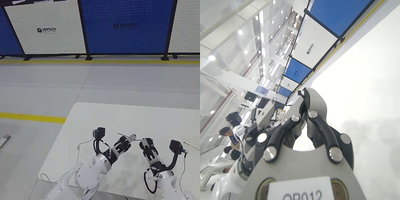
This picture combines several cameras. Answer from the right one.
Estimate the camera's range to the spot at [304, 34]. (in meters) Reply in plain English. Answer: I'd estimate 1.84 meters.
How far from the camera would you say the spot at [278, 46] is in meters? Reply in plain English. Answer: The depth is 5.29 meters.
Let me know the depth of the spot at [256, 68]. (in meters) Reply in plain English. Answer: 5.28 meters from the camera.
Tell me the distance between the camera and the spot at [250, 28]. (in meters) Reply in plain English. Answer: About 3.78 meters from the camera.
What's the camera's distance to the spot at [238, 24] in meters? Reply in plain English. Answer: I'd say 3.01 meters.
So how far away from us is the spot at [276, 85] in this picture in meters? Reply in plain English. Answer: About 5.43 meters from the camera.
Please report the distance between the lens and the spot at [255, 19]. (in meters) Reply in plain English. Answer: Around 3.71 meters.
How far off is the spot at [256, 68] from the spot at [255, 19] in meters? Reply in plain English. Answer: I get 2.36 meters.
